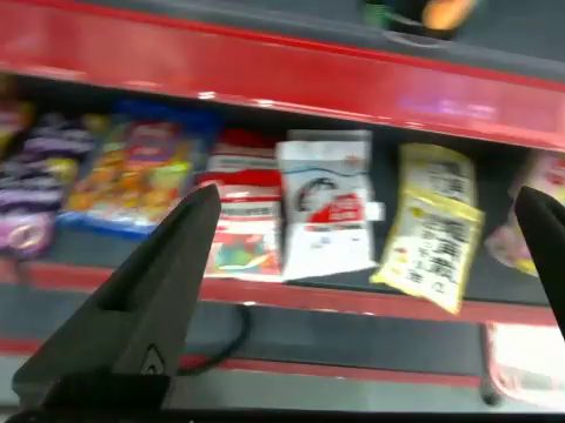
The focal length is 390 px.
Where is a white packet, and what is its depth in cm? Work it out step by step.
Pixel: (323, 158)
Edges: (284, 205), (368, 202)
Span in pixels = √((368 − 284)² + (205 − 202)²) = 84 px
Physical span ≈ 13.1 cm
Distance from the camera = focal length × physical span / span in pixels = 390 × 13.1 / 84 = 60.8 cm
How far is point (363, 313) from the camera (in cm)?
61.2
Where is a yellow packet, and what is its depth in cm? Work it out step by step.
Pixel: (433, 240)
Edges: (389, 233), (470, 262)
Span in pixels = √((470 − 389)² + (262 − 233)²) = 86 px
Physical span ≈ 13.8 cm
Distance from the camera = focal length × physical span / span in pixels = 390 × 13.8 / 86 = 62.6 cm
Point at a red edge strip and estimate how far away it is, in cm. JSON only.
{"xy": [4, 347], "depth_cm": 83.4}
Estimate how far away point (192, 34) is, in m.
0.25
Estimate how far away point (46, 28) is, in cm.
25.8
